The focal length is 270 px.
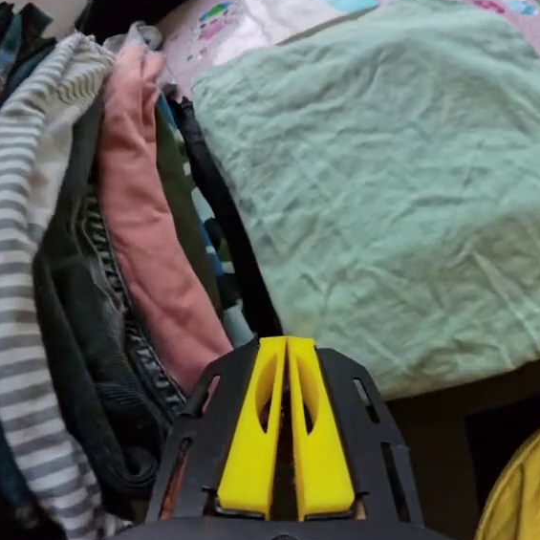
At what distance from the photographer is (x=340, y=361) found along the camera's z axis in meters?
0.098

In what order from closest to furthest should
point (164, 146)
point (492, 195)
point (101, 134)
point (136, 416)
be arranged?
point (136, 416), point (492, 195), point (101, 134), point (164, 146)

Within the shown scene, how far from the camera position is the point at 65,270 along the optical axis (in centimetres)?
11.2

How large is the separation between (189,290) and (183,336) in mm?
29

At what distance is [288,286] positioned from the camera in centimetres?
19.3

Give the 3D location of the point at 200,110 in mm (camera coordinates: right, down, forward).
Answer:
(-68, -165, 252)

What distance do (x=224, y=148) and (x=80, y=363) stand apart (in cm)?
20.1

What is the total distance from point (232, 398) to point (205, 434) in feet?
0.054

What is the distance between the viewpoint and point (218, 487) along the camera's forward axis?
0.170ft

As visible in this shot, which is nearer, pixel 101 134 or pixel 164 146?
pixel 101 134

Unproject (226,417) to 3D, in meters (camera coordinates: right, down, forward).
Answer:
(-0.014, 0.044, 0.073)

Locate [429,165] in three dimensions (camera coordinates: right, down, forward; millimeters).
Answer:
(98, -71, 152)

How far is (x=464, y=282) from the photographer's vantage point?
0.134 meters

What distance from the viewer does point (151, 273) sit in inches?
6.12

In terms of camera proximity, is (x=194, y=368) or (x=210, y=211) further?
(x=210, y=211)

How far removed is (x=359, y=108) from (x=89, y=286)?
20.5 cm

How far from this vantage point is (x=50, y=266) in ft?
0.341

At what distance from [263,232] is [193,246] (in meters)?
0.053

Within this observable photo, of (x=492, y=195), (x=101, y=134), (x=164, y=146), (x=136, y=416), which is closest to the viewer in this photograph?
(x=136, y=416)

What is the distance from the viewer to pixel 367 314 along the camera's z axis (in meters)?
0.158

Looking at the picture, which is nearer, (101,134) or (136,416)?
(136,416)

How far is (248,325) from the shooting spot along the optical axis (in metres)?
0.215

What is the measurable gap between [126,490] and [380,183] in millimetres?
214
